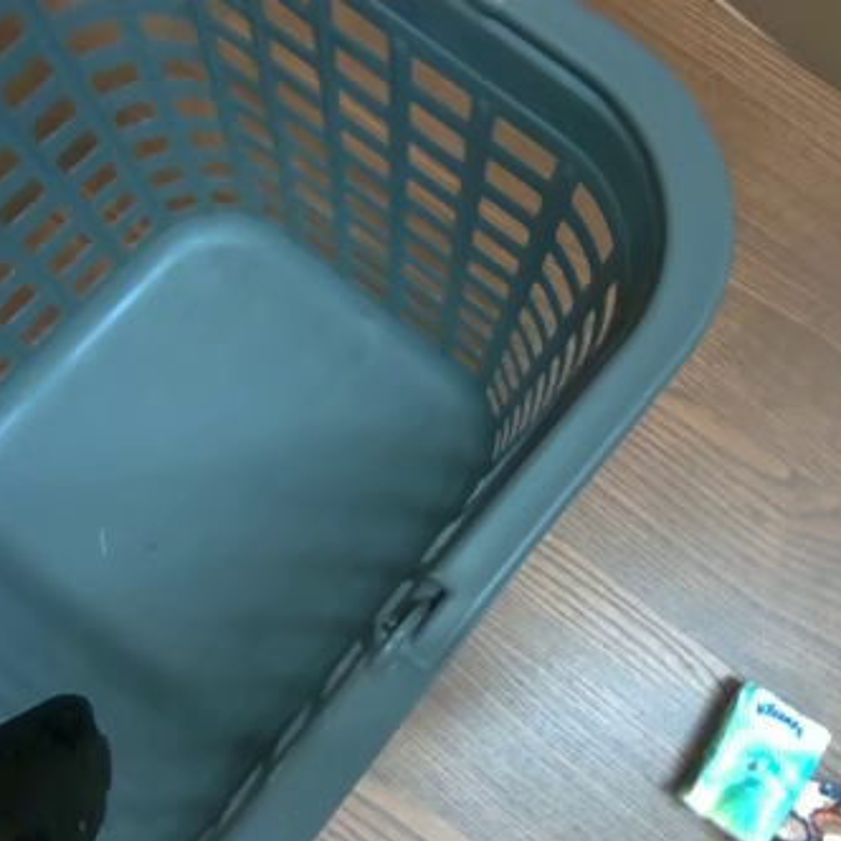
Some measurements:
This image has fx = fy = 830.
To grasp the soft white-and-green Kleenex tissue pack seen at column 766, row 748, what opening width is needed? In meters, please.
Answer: Best guess: 0.05 meters.
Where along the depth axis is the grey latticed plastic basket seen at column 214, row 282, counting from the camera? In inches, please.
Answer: Approximately 18 inches.
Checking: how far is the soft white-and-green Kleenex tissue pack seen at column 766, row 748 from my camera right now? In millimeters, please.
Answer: Its depth is about 447 millimeters.
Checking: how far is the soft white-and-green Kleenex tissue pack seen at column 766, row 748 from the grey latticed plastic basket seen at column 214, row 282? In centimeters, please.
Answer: I get 40 centimeters.
